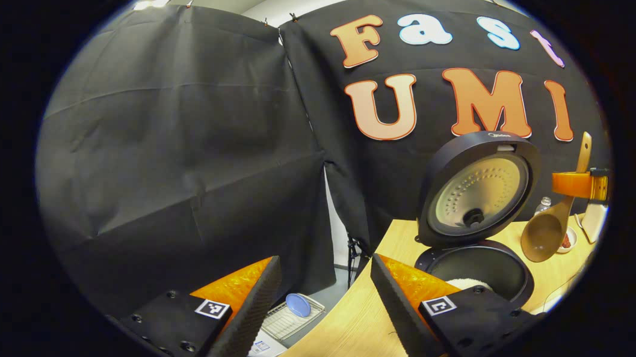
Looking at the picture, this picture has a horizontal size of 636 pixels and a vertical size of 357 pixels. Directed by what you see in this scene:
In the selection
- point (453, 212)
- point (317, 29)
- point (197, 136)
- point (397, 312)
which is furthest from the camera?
point (317, 29)

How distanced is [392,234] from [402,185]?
0.280 metres

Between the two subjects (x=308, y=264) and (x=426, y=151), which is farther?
(x=308, y=264)

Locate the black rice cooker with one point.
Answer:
[479, 269]

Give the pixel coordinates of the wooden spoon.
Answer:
[546, 232]

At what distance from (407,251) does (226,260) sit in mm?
610

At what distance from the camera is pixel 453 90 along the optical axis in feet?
1.697

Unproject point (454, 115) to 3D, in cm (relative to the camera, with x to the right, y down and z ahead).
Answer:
(51.4, -26.8, 55.5)

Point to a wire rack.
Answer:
(283, 324)

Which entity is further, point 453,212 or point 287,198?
point 287,198

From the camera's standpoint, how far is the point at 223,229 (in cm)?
54.7

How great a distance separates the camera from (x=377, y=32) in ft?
1.968

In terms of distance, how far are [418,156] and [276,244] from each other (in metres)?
0.740

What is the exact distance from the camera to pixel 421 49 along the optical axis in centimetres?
52.7

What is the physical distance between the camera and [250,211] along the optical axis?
2.114 feet

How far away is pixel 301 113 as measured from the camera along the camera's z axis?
0.957m

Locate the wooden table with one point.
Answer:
[356,329]

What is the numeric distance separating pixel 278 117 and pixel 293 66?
0.424 metres

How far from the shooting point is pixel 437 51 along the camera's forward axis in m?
0.488

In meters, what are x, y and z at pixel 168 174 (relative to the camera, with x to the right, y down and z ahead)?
(-0.415, -0.009, 0.418)

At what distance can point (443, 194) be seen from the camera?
0.251m
